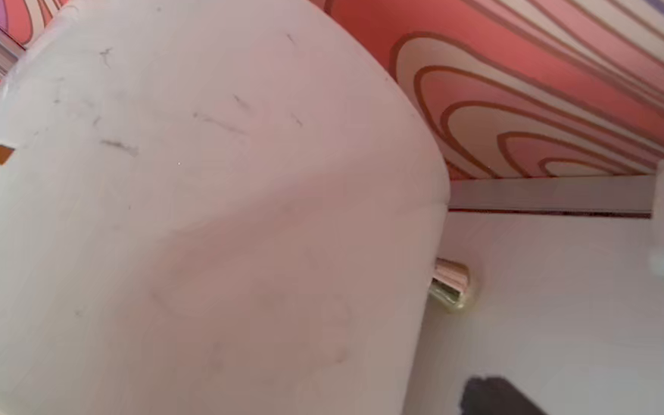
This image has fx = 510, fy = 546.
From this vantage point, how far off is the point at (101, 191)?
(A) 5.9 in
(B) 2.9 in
(A)
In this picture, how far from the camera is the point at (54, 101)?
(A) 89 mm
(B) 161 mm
(B)
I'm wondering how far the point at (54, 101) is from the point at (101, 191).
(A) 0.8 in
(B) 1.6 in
(B)
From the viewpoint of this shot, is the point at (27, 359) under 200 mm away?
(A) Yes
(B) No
(A)
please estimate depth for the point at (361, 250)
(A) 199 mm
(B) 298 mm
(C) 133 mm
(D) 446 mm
(A)
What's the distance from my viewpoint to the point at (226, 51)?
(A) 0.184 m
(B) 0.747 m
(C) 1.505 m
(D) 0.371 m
(A)
